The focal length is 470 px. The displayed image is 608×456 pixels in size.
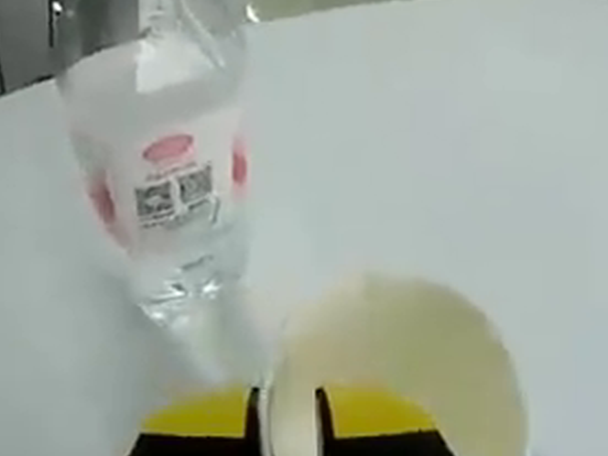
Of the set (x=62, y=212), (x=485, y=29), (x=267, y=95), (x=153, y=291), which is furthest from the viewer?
(x=485, y=29)

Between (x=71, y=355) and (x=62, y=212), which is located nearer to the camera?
(x=71, y=355)

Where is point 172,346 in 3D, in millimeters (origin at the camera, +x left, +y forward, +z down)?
(56, 191, 52)

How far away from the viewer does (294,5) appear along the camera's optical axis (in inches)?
83.68

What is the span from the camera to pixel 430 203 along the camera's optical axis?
258 millimetres

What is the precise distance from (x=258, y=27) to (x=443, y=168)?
225mm

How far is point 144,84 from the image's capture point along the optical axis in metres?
0.108

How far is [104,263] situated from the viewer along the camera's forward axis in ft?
0.707

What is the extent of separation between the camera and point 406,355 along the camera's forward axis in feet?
0.394

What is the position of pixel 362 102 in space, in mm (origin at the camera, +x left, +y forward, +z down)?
(-42, 322, -89)

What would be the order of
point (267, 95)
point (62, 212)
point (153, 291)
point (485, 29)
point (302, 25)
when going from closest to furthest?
point (153, 291), point (62, 212), point (267, 95), point (302, 25), point (485, 29)

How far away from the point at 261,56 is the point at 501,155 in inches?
7.95

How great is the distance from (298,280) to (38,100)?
0.817 ft

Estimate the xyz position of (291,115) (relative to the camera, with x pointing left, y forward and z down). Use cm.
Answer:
(0.8, 30.4, -7.5)

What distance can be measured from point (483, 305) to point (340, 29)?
0.961 ft

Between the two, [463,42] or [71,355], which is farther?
[463,42]

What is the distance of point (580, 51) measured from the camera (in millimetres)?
433

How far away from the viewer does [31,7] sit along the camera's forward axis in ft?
3.968

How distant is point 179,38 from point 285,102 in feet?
0.696

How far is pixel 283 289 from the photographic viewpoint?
0.705 ft

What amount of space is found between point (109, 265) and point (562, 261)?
0.798 ft

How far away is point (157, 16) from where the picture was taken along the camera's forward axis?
10.2cm

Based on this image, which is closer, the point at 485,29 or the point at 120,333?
the point at 120,333
